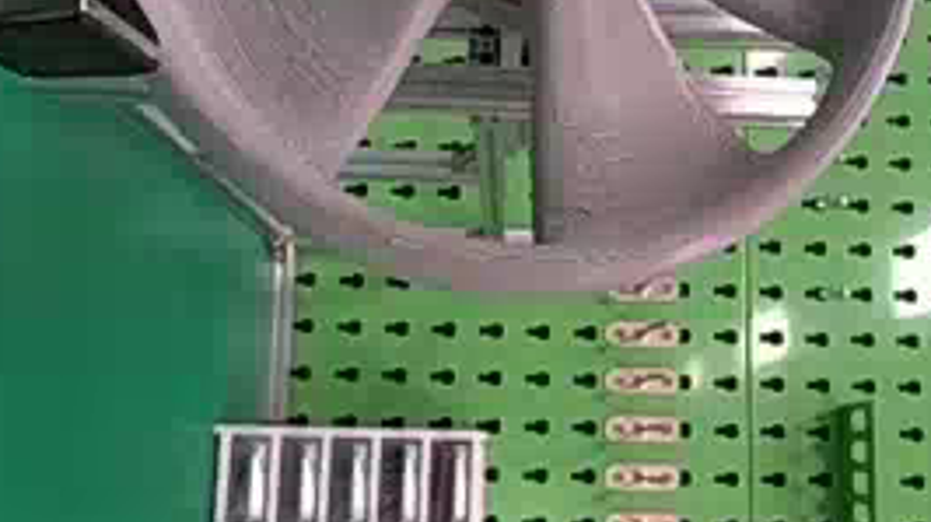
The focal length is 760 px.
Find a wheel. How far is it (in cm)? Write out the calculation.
Position in the image: (292, 22)
Opposite edges: (166, 108), (869, 108)
Size in pixels = 869 - 166 = 703 px
Real size ≈ 22.6 cm
Distance = focal length * real size / size in pixels = 760 * 22.6 / 703 = 24.4 cm
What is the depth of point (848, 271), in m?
0.805
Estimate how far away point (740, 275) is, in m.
0.800
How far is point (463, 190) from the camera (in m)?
0.798
